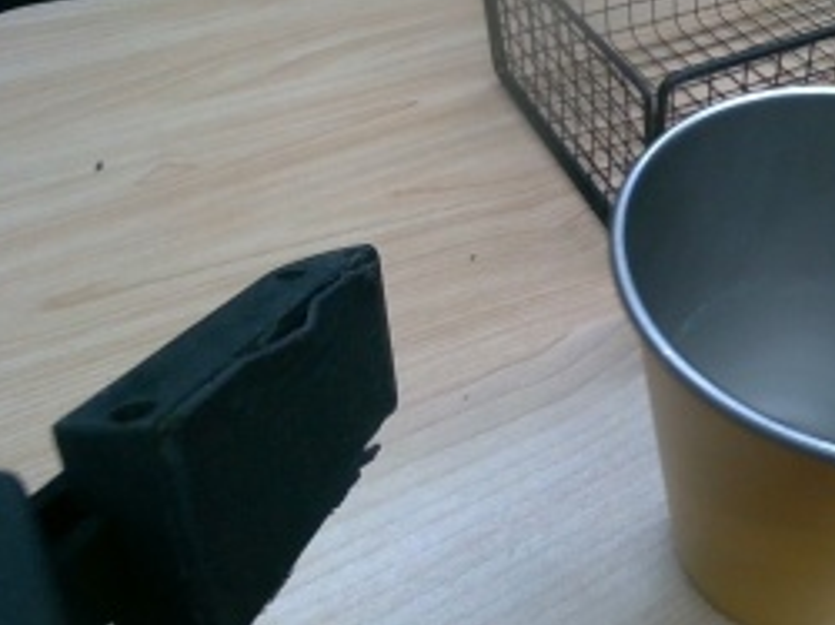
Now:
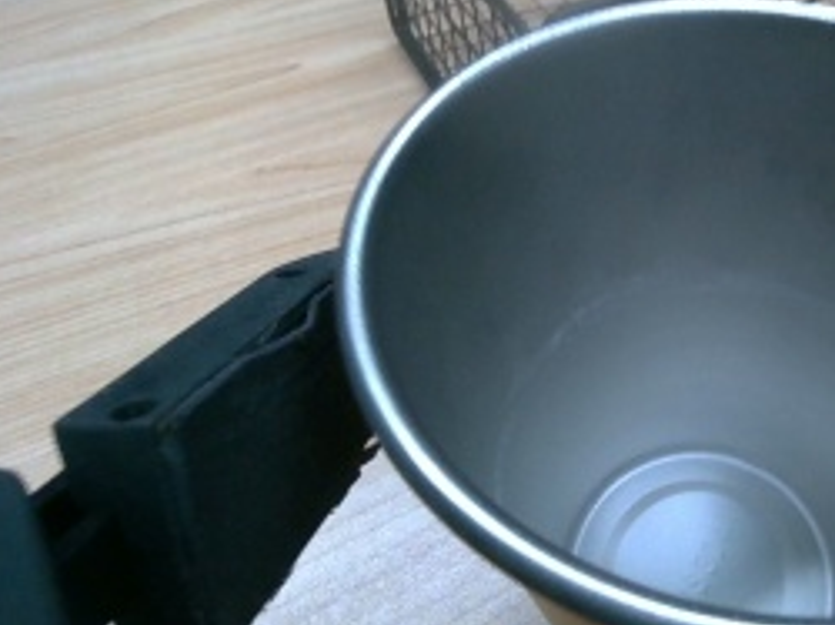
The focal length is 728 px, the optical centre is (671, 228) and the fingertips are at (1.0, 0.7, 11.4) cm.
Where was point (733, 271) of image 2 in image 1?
[818, 279]
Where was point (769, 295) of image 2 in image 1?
out of view
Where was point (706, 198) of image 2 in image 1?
[802, 225]
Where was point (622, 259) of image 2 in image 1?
[739, 267]
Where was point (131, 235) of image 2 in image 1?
[300, 246]
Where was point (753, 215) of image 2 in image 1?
out of view
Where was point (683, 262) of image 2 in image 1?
[781, 271]
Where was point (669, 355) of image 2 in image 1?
[767, 342]
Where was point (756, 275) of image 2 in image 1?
out of view
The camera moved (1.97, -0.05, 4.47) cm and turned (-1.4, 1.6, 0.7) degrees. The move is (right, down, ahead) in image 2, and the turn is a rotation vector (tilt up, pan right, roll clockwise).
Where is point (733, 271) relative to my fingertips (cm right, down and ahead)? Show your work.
In image 1: (818, 279)
Lens distortion: small
Without the rotation = (818, 279) rotated by (1.4, -1.6, -0.7) degrees = (797, 259)
Shift in x = 797 − 733 = 64 px
Pixels from centre = 797 − 671 = 126 px
Depth = (focal length × move right − pixels from centre × move ahead) ÷ shift = (728 × 1.97 − 126 × 4.47) ÷ 64 = (1434.16 − 563.22) ÷ 64 = 870.94 ÷ 64 = 13.6 cm
Right of the camera = (x − centre x) × depth ÷ focal length = (733 − 671) × 13.6 ÷ 728 = 1.2 cm
Down from the camera = (y − centre y) × depth ÷ focal length = (271 − 228) × 13.6 ÷ 728 = 0.8 cm
Offset = (right, down, depth) − fingertips = (1.2, 0.8, 13.6) − (1.0, 0.7, 11.4) = (0.2, 0.1, 2.2) cm
Between the fingers? no
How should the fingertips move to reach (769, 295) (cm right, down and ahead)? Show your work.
In image 1: out of view, so can't triangulate
Depth ≈ 12.9 cm
Right of the camera = (x − centre x) × depth ÷ focal length = (769 − 671) × 12.9 ÷ 728 = 1.7 cm
Down from the camera = (y − centre y) × depth ÷ focal length = (295 − 228) × 12.9 ÷ 728 = 1.2 cm
Offset = (right, down, depth) − fingertips = (1.7, 1.2, 12.9) − (1.0, 0.7, 11.4) = (0.7, 0.5, 1.5) cm
Between the fingers? maybe
